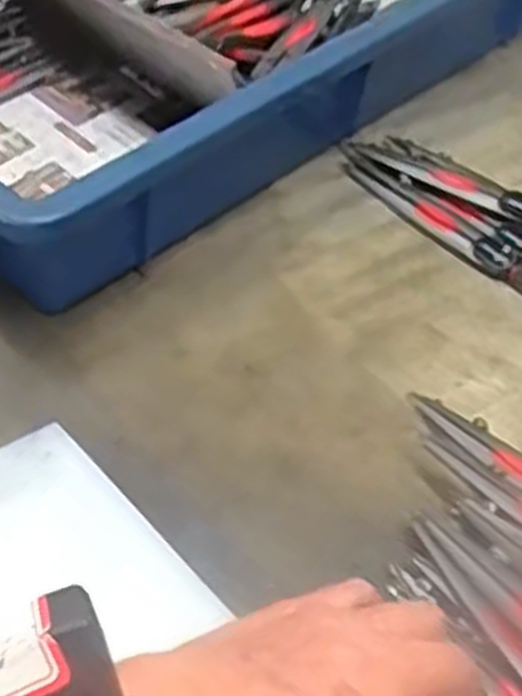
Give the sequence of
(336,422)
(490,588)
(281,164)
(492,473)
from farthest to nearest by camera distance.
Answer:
1. (281,164)
2. (336,422)
3. (492,473)
4. (490,588)

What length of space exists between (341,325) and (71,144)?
187 mm

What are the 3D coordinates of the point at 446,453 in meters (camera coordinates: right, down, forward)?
(0.076, 0.044, 0.402)

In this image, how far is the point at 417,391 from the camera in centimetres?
44.6

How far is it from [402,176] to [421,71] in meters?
0.075

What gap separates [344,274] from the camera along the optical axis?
1.622ft

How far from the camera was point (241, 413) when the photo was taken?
0.431 metres

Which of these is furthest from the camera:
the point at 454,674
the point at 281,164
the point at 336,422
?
the point at 281,164

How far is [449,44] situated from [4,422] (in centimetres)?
33.2

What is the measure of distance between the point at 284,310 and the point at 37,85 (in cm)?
21.3

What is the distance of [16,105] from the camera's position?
0.550 metres

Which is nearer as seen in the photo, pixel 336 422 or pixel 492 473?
pixel 492 473

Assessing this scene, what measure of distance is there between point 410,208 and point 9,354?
224mm

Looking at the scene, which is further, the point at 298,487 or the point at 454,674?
the point at 298,487

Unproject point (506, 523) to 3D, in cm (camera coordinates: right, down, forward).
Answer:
(9.3, 6.7, 36.9)

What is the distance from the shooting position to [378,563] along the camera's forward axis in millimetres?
381

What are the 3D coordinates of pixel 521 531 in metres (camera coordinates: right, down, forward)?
(0.097, 0.069, 0.366)

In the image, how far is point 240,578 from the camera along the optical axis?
37.3cm

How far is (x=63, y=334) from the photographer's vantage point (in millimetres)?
451

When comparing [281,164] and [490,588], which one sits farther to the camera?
[281,164]

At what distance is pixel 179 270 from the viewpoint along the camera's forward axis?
0.485m

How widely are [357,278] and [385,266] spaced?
0.018 meters

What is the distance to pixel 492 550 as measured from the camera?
14.33 inches
